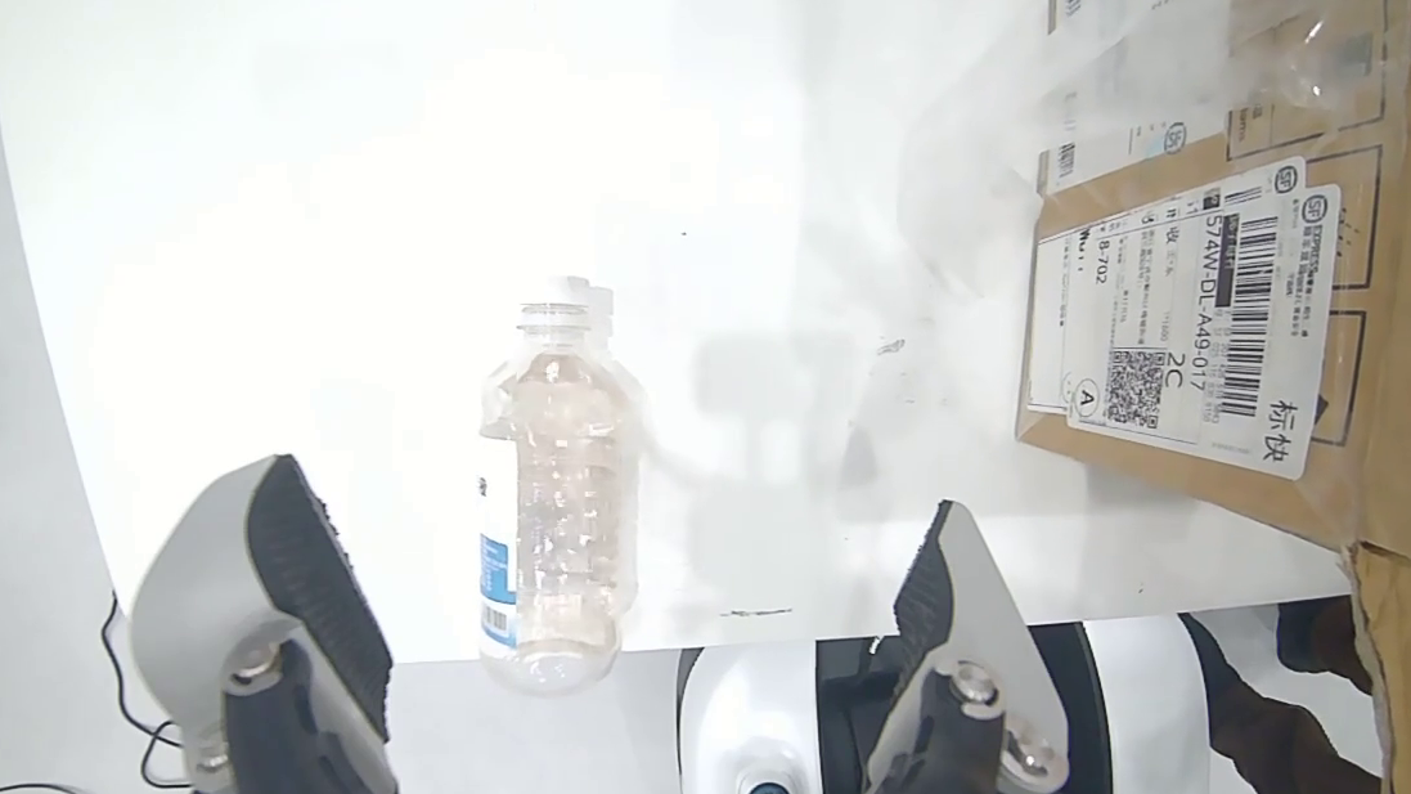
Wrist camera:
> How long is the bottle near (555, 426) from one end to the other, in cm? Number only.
18.9
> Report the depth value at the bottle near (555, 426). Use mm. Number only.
272
